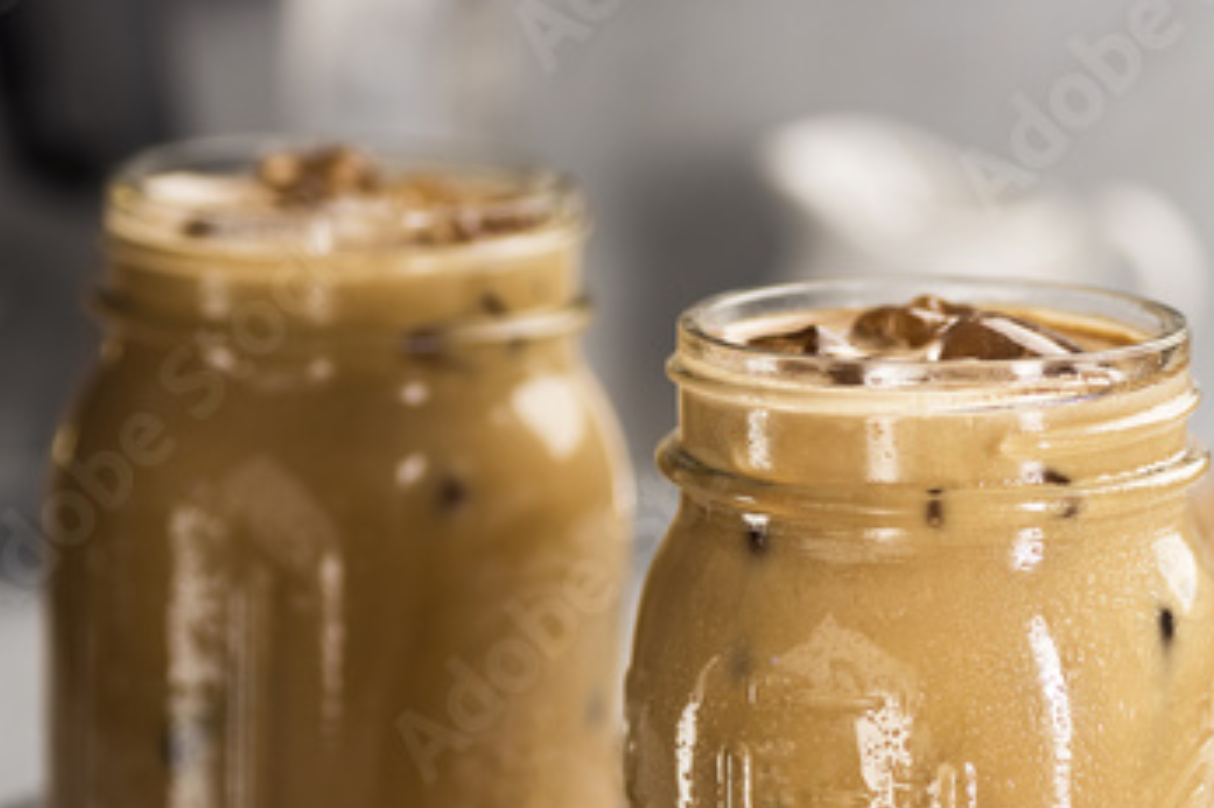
[INFO] camera-nearest of the ice cube seen at column 998, row 337 and the glass mason jar seen at column 334, row 606: ice cube
[INFO] the jar rim seen at column 918, row 369 span (cm): 7
[INFO] depth reading for the jar rim seen at column 918, row 369 (cm): 52
